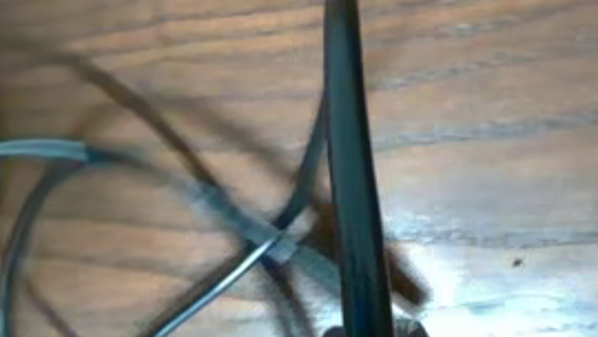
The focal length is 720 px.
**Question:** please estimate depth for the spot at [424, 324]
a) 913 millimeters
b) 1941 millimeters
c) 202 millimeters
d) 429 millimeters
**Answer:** c

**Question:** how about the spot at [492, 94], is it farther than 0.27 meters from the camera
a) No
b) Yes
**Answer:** a

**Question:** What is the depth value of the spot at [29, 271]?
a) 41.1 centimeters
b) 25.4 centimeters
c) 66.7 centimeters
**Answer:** b

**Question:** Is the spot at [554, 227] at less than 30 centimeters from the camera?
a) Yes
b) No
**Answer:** a

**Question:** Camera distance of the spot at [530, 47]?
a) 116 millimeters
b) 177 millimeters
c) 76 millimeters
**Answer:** b

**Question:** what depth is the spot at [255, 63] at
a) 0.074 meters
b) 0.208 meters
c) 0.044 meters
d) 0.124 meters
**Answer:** b

